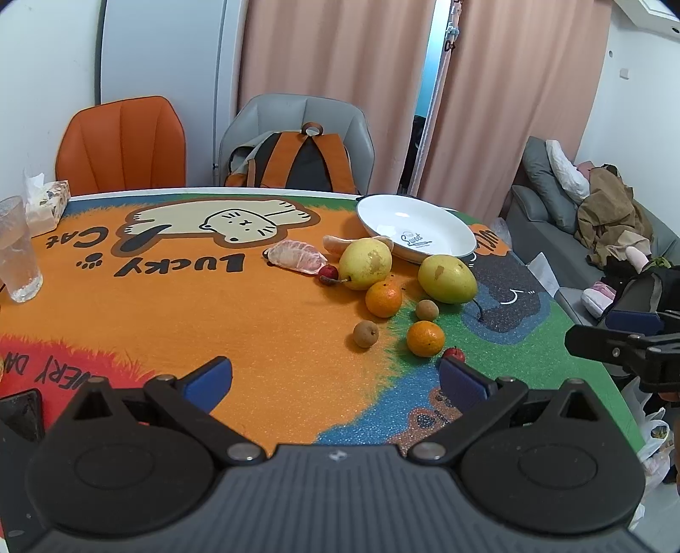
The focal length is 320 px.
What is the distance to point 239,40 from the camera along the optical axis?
1038 mm

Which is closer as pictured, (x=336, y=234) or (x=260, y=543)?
(x=260, y=543)

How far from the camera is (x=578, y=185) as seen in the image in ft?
5.159

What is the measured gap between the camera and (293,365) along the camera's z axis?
29.5 cm

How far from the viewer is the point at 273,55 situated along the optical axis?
1.212m

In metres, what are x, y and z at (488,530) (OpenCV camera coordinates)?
(0.025, 0.041, 0.036)

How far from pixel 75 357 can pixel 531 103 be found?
2.351 meters

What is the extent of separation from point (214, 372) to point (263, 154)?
81.9 cm

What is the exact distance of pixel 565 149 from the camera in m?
1.800

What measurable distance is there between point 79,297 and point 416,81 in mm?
1732

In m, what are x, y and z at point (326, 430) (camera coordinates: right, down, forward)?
(-0.009, 0.123, 0.247)

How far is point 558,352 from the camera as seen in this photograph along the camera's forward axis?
1.188 feet

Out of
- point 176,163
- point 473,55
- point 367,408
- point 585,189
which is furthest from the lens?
point 585,189

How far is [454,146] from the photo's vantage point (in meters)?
1.647

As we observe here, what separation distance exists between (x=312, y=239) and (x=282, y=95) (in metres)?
0.703

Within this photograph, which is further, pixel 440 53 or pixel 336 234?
pixel 440 53

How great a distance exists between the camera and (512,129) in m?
1.620

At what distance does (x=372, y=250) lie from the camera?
367 millimetres

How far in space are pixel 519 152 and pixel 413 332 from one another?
2064 millimetres

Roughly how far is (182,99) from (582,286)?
203.3cm

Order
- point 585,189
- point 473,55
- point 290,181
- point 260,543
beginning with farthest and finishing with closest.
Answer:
point 585,189, point 473,55, point 290,181, point 260,543

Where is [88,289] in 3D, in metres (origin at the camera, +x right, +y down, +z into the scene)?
(-0.318, 0.006, 0.312)

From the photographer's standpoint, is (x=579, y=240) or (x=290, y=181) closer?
(x=290, y=181)
